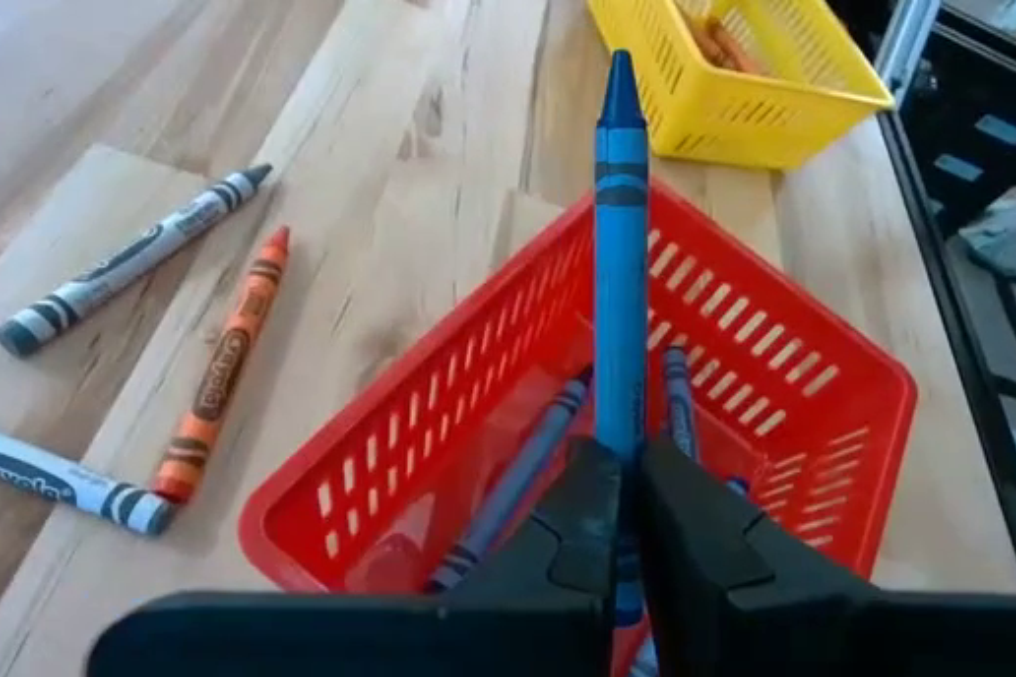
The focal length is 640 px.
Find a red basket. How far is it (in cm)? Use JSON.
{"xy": [357, 514], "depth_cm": 14.6}
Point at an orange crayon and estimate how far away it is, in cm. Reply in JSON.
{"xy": [178, 479], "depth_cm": 15.4}
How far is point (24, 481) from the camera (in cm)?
14.5
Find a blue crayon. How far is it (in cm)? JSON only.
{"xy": [532, 459], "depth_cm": 19.1}
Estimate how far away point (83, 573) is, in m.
0.14
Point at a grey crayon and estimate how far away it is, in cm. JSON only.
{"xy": [50, 315], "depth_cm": 16.4}
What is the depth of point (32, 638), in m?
0.14
